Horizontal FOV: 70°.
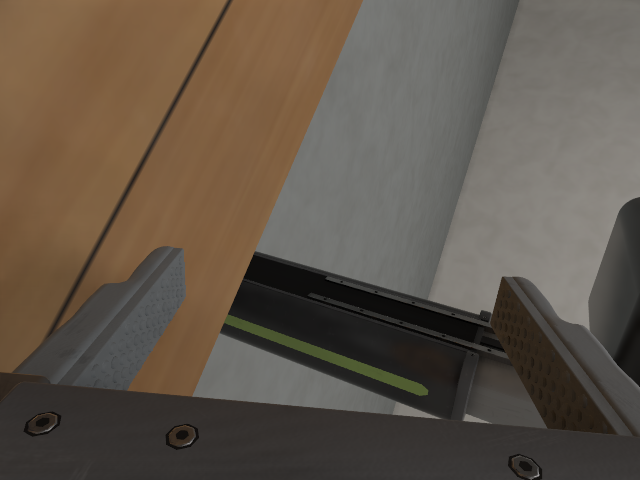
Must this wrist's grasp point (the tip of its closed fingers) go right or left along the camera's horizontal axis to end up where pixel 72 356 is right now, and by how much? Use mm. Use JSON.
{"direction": "left", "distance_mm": 62}

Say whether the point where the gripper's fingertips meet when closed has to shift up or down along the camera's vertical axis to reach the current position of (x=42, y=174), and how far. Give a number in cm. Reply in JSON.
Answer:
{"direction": "up", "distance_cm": 3.9}

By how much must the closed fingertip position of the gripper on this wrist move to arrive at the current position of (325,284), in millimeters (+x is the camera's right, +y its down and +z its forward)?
(2, 55, 573)

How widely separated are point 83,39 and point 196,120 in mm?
66

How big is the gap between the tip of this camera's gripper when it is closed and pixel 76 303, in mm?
106

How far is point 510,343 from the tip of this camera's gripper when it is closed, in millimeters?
59

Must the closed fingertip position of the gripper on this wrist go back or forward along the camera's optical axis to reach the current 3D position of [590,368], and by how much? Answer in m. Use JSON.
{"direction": "back", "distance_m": 0.052}

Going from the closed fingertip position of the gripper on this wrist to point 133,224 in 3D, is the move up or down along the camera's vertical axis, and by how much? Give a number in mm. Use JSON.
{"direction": "up", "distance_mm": 23}

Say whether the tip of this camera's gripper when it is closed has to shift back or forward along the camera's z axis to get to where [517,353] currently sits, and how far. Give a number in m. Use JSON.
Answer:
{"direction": "back", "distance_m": 0.023}

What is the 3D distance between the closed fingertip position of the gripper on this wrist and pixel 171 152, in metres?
0.10

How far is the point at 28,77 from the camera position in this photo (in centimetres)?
14.5

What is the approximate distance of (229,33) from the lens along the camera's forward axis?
8.89 inches

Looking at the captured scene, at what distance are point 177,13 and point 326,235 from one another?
2257 mm

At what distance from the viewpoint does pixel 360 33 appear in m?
2.24

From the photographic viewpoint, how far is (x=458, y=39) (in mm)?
4217

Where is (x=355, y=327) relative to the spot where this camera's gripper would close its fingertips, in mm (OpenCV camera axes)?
(43, 107, 478)

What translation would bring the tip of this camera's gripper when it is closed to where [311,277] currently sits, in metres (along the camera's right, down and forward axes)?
(-0.021, 0.046, 0.591)

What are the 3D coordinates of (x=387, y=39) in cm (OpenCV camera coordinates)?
(38.4, -114.1, 258.8)

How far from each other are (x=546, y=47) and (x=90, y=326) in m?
8.51

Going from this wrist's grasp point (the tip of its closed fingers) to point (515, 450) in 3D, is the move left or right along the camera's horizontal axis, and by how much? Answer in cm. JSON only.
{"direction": "right", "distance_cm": 2.3}
